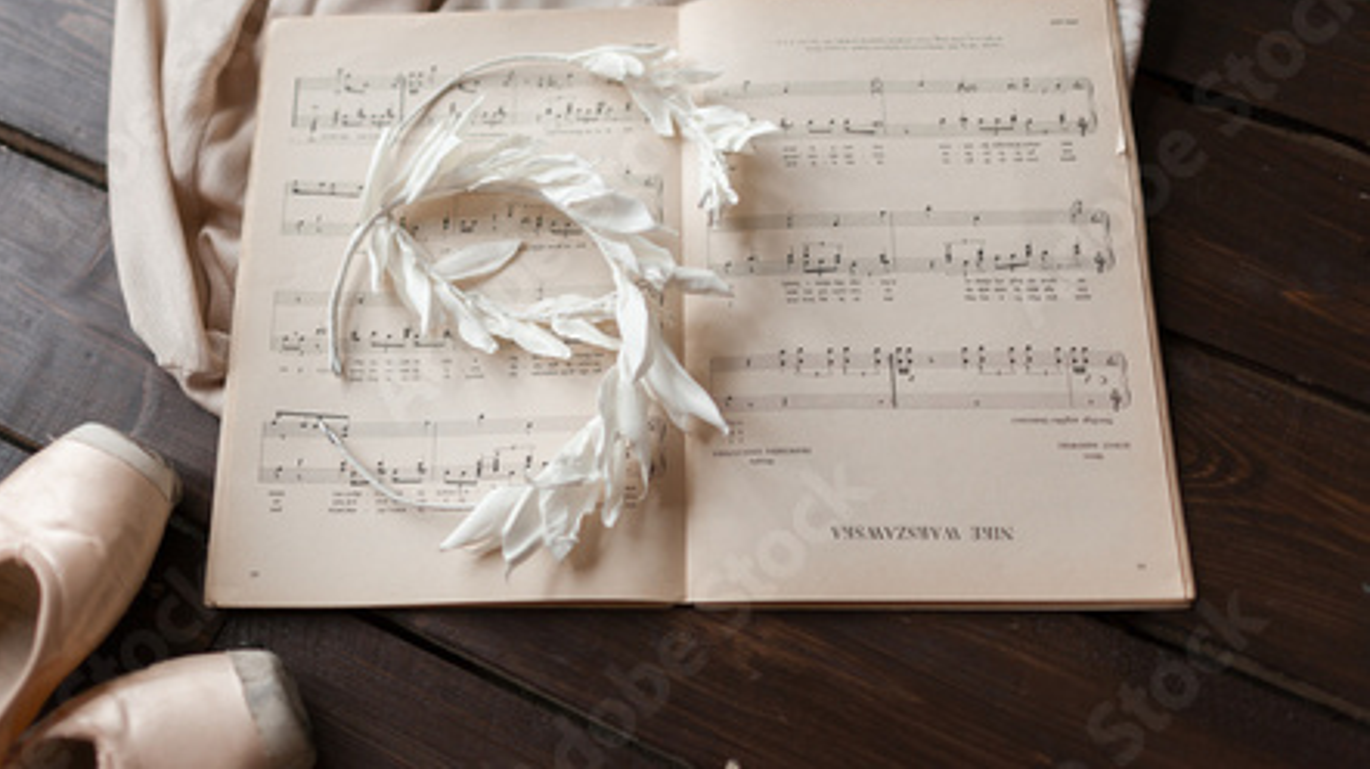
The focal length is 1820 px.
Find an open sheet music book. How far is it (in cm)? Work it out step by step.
Location: (822, 348)
Edges: (237, 339), (1148, 293)
Size in the image = sqrt((1148 - 237)^2 + (339 - 293)^2) = 912 px
True size ≈ 41.1 cm
Depth = focal length * true size / size in the image = 1820 * 41.1 / 912 = 82.0 cm
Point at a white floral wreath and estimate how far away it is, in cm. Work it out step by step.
Location: (559, 314)
Edges: (534, 550), (571, 54)
Size in the image = sqrt((571 - 534)^2 + (550 - 54)^2) = 497 px
True size ≈ 22.2 cm
Depth = focal length * true size / size in the image = 1820 * 22.2 / 497 = 81.3 cm
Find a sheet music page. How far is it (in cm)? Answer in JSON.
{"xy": [931, 308], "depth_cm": 81.7}
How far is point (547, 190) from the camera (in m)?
0.83
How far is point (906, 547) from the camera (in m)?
0.79
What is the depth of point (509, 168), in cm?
83.1
